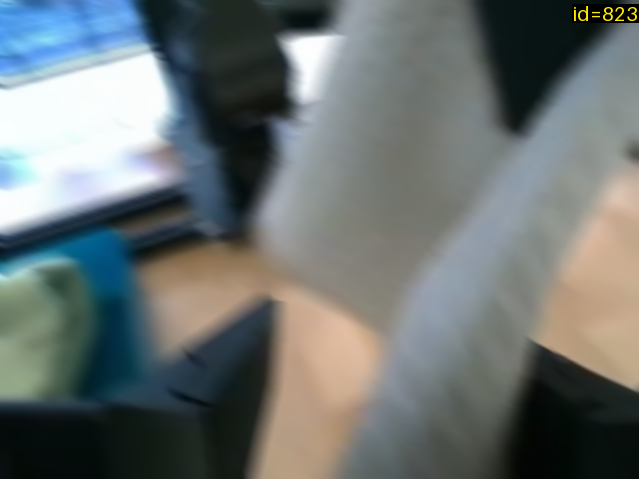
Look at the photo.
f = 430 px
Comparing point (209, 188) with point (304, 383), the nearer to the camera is point (304, 383).
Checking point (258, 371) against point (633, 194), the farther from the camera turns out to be point (633, 194).
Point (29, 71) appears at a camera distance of 252.1 centimeters.
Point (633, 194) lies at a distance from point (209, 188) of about 38.6 centimeters.
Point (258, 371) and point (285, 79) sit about 26.4 centimeters from each other.
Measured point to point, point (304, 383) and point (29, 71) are 300.2 centimeters apart.
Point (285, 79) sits 30.7 centimeters from the camera.
